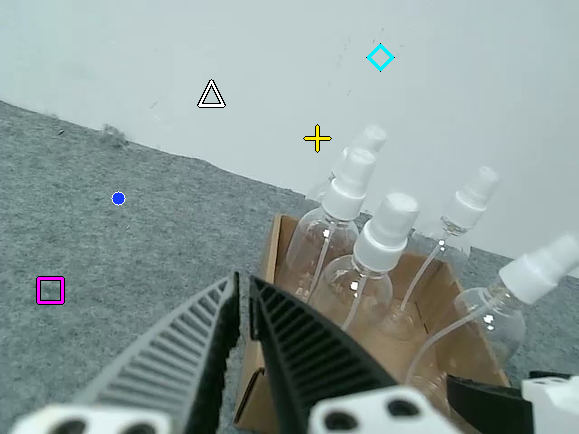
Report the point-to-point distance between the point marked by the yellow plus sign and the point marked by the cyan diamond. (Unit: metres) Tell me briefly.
Roughly 0.126 metres.

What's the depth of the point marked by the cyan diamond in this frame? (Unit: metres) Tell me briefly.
It's about 0.492 metres away.

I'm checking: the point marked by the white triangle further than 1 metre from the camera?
no

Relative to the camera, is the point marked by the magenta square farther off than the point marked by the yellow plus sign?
no

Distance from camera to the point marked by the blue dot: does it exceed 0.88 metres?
no

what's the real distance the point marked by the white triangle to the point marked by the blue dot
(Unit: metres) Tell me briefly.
approx 0.179 metres

